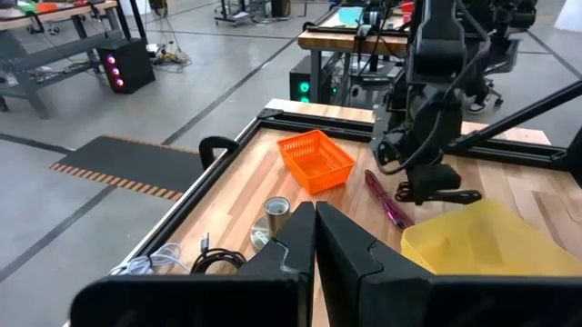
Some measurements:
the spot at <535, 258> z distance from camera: 0.44 m.
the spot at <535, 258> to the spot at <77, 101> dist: 3.98 m.
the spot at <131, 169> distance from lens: 2.15 m.
